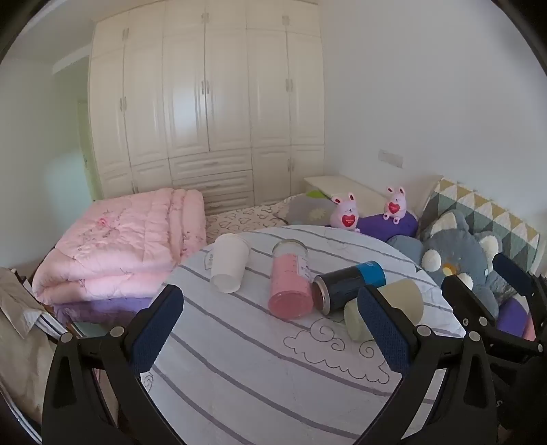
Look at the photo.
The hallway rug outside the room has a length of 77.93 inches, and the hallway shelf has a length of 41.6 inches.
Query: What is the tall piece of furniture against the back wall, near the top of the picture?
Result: It is a white wardrobe with several doors and drawers.
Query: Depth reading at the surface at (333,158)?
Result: 1.99 m.
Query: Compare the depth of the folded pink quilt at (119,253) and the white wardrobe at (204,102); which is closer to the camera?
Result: The folded pink quilt.
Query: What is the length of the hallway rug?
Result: 77.93 inches
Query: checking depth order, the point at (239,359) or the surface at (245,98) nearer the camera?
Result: The point at (239,359).
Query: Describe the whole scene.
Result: A bedroom is seen from a camera with black gripper parts at the lower edges of the view. Several cup-shaped objects, some upright and some lying on their sides, are on a pale table with cloud outlines. Behind it are pink bedding, plush toys and tall white cupboards.
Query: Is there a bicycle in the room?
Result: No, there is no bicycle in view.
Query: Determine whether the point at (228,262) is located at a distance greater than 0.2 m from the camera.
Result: Yes.
